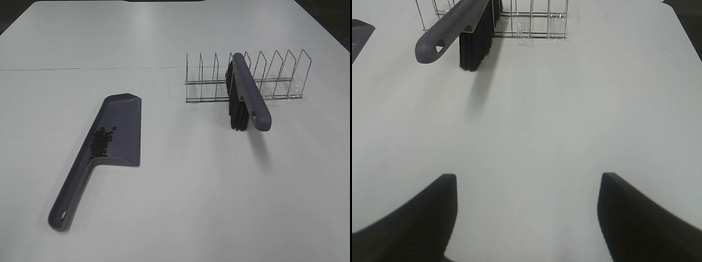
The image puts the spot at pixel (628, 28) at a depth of 60.0 cm.
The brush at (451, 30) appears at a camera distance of 35.8 cm.
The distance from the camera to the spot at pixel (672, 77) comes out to 50.4 cm.
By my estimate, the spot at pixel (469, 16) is 40.2 cm from the camera.
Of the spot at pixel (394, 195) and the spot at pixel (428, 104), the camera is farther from the spot at pixel (428, 104).
